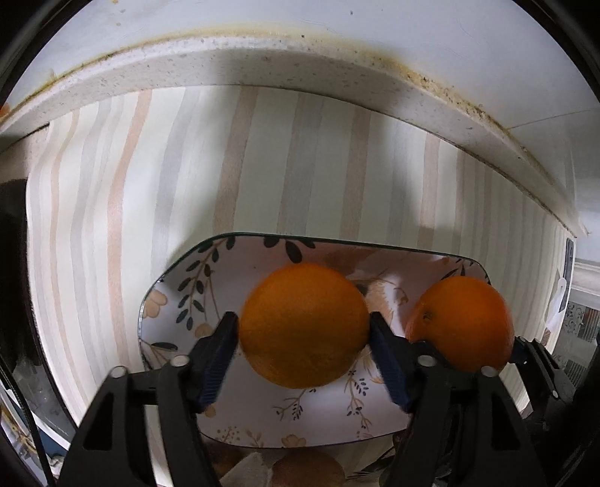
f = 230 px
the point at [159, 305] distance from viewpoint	10.8 cm.
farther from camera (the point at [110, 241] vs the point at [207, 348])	The point at [110, 241].
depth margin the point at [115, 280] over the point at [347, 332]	3.1 cm.
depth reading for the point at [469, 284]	10.4 cm.
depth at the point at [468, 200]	16.0 cm.
